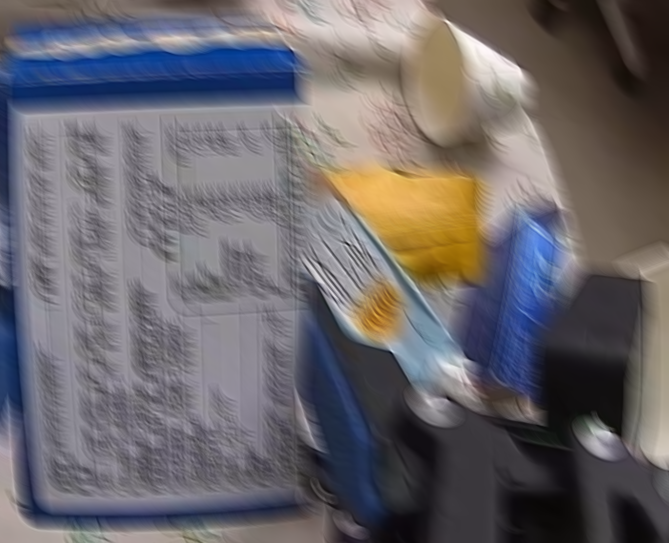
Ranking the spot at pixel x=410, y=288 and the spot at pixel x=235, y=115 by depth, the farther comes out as the spot at pixel x=410, y=288.
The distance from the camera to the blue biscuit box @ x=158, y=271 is 10.1 centimetres.
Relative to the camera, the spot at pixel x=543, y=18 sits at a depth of 114.8 centimetres.
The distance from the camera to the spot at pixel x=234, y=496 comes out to 11.2 centimetres.
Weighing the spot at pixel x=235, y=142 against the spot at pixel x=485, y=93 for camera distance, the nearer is the spot at pixel x=235, y=142.
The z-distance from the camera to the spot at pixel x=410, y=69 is 39.2 centimetres.
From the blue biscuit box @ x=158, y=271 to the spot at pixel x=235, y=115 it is 3.1 centimetres.
